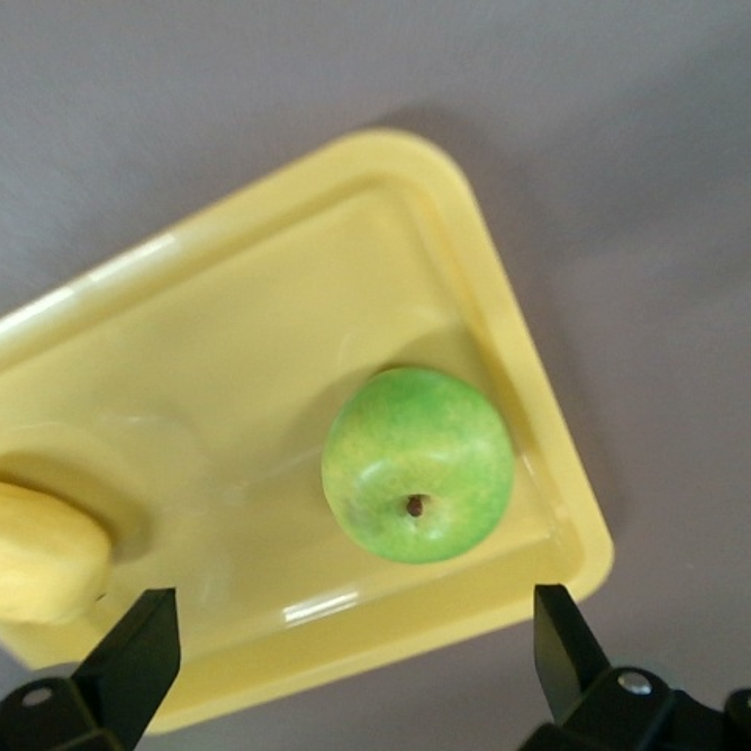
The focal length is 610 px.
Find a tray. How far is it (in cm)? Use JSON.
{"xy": [283, 313], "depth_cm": 27.1}
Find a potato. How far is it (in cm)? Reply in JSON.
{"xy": [11, 551], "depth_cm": 28.7}
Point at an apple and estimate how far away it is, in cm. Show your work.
Position in the image: (418, 462)
Edges: (332, 424), (504, 510)
Size in pixels = √((504 - 332)² + (510 - 424)²) = 192 px
Real size ≈ 7.8 cm
Distance = focal length × real size / size in pixels = 610 × 7.8 / 192 = 24.8 cm
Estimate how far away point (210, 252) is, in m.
0.242
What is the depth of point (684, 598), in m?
0.370
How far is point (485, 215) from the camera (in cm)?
25.5
